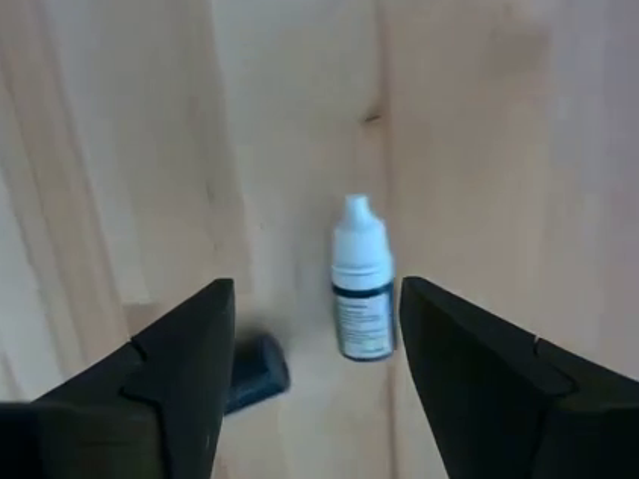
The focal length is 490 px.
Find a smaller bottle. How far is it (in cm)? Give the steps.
Location: (364, 275)
Edge pixels: (360, 194), (364, 359)
Size in the image = √((364 − 360)² + (359 − 194)²) = 165 px
Real size ≈ 4.9 cm
Depth = focal length × real size / size in the image = 490 × 4.9 / 165 = 14.6 cm
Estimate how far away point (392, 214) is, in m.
0.15
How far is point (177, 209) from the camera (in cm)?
15.0
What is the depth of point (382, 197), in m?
0.15
